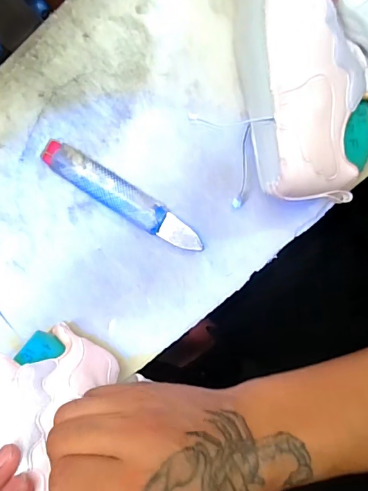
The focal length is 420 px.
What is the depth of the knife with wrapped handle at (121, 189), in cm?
37.9
